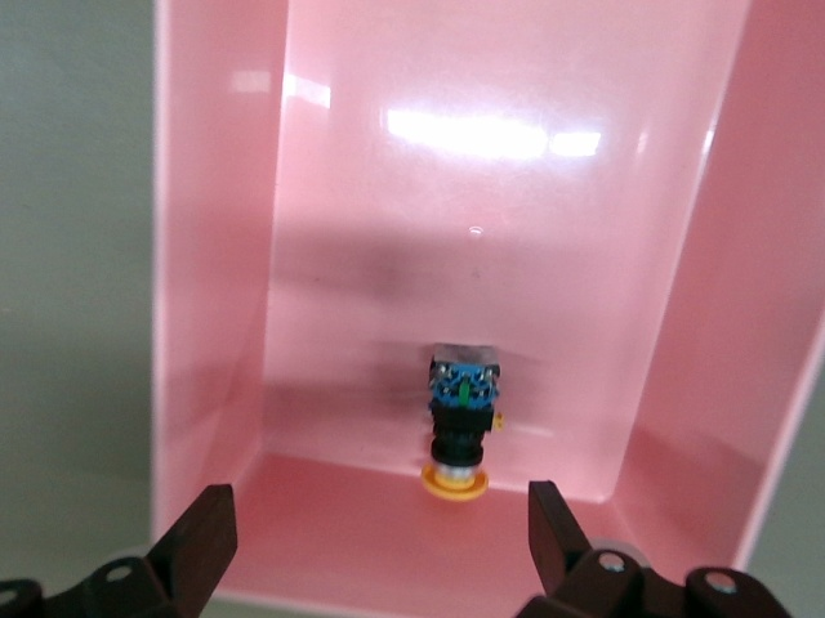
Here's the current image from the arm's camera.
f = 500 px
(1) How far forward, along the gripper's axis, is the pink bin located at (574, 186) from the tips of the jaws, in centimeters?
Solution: 11.1cm.
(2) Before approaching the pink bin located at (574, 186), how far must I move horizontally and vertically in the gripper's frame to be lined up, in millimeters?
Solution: Right by 95mm and up by 113mm.
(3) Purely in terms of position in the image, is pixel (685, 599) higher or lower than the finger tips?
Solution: Lower.
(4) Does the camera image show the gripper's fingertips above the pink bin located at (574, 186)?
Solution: No.
